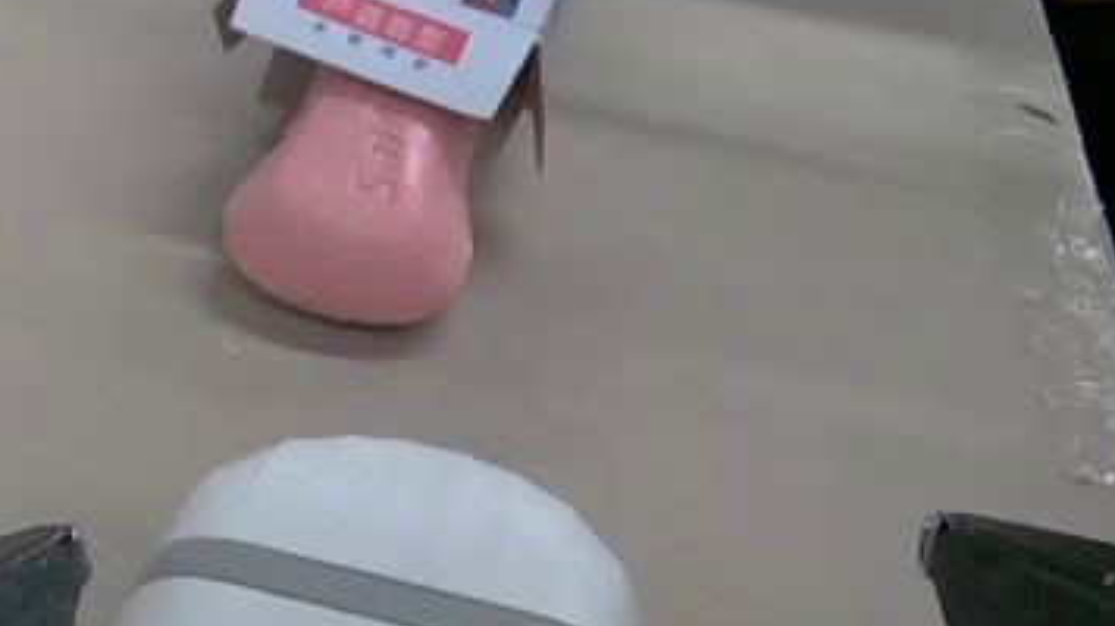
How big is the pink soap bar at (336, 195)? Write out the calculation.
Real span ≈ 4.4 cm
Edges: (258, 167), (470, 244)
Apparent span = √((470 − 258)² + (244 − 167)²) = 226 px
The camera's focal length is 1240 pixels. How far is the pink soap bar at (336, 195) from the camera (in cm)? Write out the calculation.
Depth = focal length × real span ÷ apparent span = 1240 × 4.4 ÷ 226 = 24.1 cm
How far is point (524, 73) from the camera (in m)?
0.26
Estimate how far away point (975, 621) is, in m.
0.09
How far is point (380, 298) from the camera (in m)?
0.23
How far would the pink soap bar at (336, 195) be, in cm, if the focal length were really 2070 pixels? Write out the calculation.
Depth = focal length × real span ÷ apparent span = 2070 × 4.4 ÷ 226 = 40.3 cm
